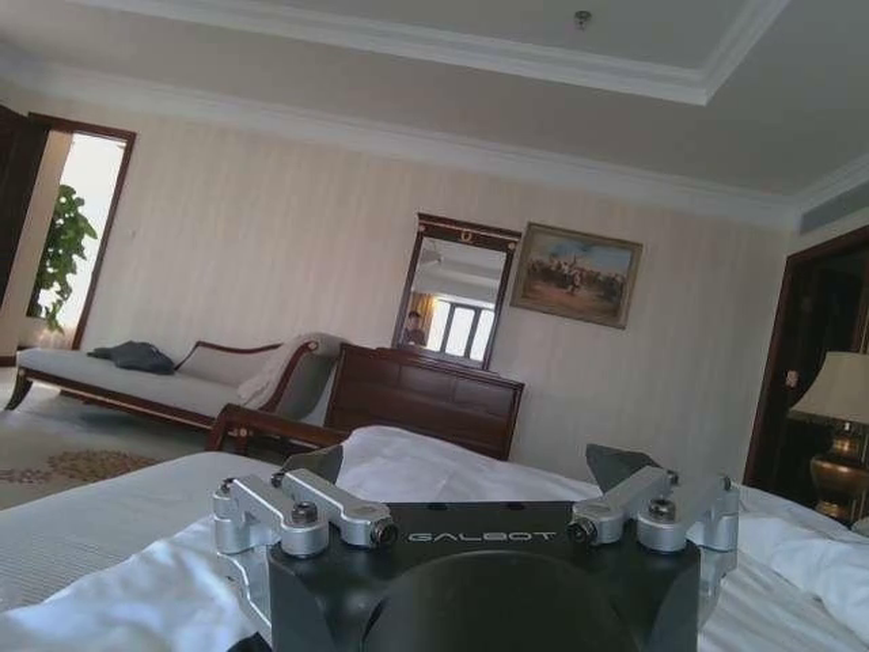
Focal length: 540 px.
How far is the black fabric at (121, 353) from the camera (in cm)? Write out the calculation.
Real span ≈ 54.8 cm
Edges: (93, 349), (171, 361)
Apparent span = √((171 - 93)² + (361 - 349)²) = 79 px
Depth = focal length × real span / apparent span = 540 × 54.8 / 79 = 374.6 cm
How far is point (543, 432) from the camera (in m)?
3.590
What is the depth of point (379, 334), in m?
3.753
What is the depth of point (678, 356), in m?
3.544
